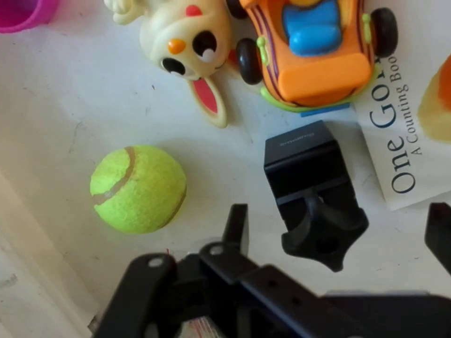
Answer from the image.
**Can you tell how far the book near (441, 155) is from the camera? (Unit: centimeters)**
I'd say 25.5 centimeters.

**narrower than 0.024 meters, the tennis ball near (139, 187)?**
No.

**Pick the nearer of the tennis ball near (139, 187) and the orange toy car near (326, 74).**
That's the orange toy car.

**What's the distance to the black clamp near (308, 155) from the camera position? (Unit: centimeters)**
It's about 19.8 centimeters away.

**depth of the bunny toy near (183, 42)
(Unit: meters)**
0.192 meters, roughly.

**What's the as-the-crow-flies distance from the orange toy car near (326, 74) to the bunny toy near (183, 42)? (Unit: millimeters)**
82 millimeters

